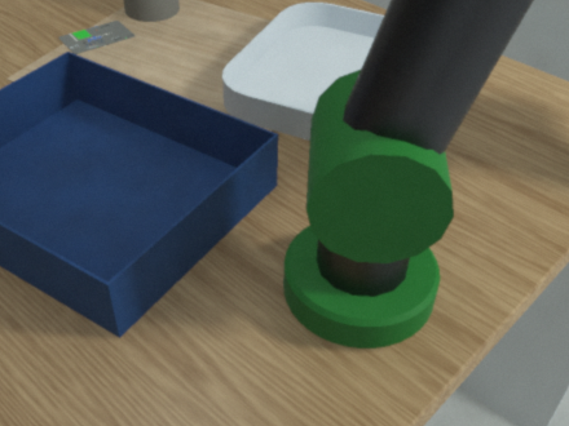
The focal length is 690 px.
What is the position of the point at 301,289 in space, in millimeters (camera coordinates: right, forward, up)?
(14, 543, -60)

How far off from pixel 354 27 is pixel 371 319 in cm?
51.2

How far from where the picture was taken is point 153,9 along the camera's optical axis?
93.0 cm

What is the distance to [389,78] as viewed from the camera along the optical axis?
1.384 feet

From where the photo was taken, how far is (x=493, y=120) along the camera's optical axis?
78.6 cm

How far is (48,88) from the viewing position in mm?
747

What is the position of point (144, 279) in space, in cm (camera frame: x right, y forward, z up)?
(-11.1, 54.2, -5.3)

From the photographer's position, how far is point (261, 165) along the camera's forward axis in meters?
0.644

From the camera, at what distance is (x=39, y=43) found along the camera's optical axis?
2.932 ft

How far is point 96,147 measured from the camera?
72.4cm

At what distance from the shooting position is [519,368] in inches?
53.68
